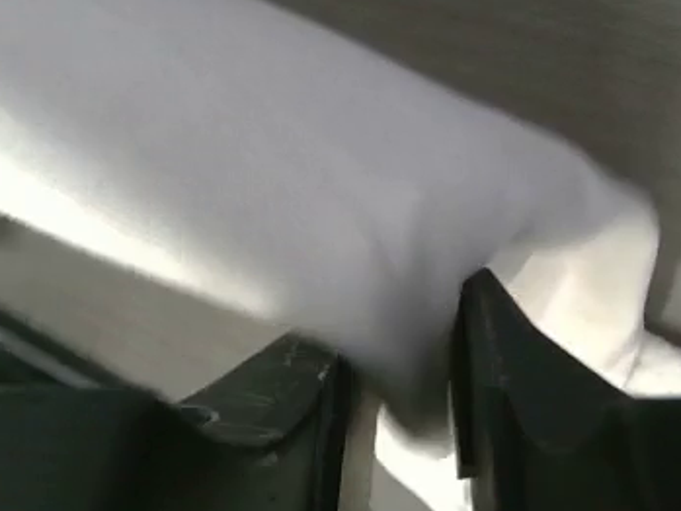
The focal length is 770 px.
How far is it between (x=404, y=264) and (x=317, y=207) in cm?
1.9

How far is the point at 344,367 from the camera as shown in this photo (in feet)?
0.297

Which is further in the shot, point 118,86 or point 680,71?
point 680,71

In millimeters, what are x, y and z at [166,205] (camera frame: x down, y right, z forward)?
(-9, -28, 131)

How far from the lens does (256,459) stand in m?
0.047

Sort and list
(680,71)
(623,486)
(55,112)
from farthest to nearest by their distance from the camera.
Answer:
(680,71) → (55,112) → (623,486)

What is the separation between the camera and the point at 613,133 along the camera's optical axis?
313mm

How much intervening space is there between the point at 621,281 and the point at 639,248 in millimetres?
16

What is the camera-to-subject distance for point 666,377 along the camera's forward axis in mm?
318

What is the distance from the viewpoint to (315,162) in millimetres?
140

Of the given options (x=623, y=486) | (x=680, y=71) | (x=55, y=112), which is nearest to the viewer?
(x=623, y=486)

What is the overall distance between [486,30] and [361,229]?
223 mm

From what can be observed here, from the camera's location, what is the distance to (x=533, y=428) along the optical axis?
4.0 centimetres

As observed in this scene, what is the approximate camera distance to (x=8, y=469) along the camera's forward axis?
0.115 ft

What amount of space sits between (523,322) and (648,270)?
0.231m

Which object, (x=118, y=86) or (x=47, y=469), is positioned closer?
(x=47, y=469)

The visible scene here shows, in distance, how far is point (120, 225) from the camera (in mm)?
130

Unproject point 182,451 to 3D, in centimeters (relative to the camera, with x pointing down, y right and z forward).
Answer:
(1.0, -0.8, 4.0)

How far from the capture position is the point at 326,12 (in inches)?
14.52

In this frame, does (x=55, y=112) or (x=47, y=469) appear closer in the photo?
(x=47, y=469)

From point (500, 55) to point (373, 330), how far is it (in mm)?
248

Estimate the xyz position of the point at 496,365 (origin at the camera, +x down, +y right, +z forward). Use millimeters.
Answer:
(13, 18, 89)
